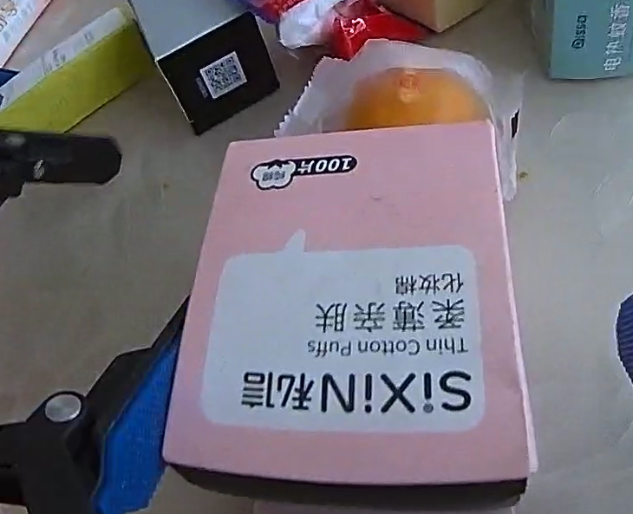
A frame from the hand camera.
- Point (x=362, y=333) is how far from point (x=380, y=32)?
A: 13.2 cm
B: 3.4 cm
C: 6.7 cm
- A
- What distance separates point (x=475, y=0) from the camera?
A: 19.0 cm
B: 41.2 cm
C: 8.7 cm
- A
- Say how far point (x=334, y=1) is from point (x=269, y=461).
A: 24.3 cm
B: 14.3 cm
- B
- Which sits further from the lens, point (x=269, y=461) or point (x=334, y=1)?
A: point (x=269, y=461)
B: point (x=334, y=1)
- B
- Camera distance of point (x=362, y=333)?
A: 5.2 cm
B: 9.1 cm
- B
